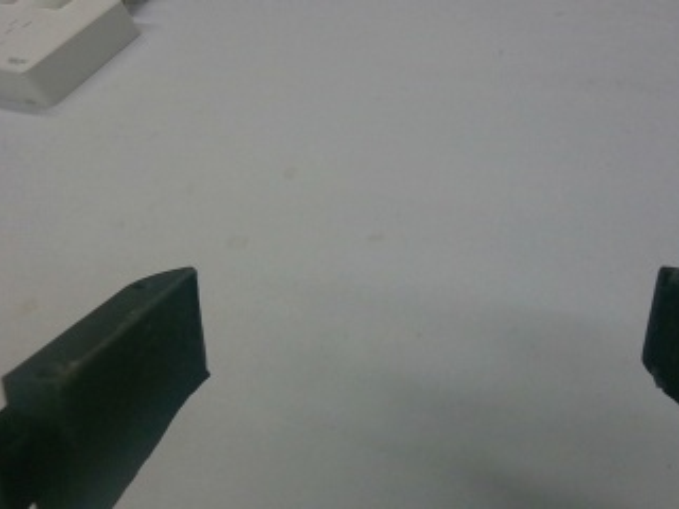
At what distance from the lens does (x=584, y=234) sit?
16.9 cm

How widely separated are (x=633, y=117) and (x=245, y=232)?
18.6 cm

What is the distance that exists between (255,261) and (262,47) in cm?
18.4

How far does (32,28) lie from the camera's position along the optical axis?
325 millimetres

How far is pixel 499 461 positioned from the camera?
128 mm

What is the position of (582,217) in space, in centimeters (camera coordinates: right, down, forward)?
(9.6, -1.5, 17.4)

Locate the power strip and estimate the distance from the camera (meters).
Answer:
[26,49], 0.301 meters

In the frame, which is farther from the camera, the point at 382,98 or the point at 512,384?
the point at 382,98

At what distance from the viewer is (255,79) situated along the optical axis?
28.4 centimetres

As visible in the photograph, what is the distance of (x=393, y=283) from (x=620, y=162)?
0.114 m

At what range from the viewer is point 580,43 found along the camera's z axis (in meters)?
0.247

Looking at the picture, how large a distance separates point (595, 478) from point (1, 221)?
0.275 metres

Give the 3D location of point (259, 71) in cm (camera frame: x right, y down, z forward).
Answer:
(-4.8, -11.3, 28.9)

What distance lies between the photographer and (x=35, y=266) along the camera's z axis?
21.4cm

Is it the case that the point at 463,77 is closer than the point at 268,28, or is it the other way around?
the point at 463,77

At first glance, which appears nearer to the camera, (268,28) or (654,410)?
(654,410)

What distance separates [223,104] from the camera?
271mm

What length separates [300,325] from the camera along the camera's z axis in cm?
16.9
